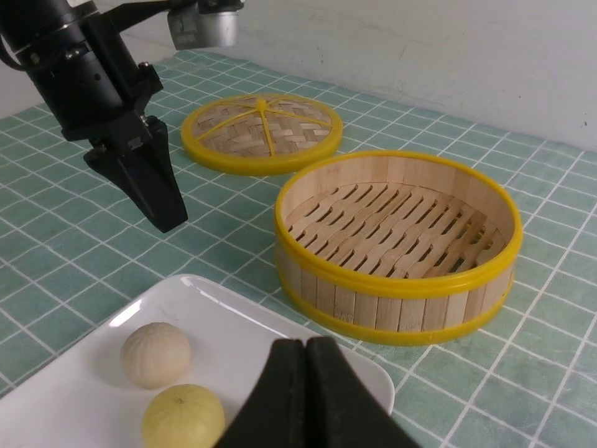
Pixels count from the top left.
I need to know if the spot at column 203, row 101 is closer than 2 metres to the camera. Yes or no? yes
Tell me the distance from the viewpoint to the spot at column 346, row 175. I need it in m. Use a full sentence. Along the camera's viewing axis, the spot at column 346, row 175 is 0.625 metres out.
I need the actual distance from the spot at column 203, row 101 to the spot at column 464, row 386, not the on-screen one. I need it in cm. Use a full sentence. In the real scene, the spot at column 203, row 101 and the spot at column 464, row 386 are separated by 67.1 centimetres, point to point.
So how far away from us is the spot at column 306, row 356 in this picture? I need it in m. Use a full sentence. The z-distance from the camera to the spot at column 306, row 356 is 0.104 metres.
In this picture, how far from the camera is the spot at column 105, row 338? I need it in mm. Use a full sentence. From where the picture was taken, the spot at column 105, row 338 is about 474 millimetres away.
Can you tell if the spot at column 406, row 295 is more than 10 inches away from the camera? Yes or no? yes
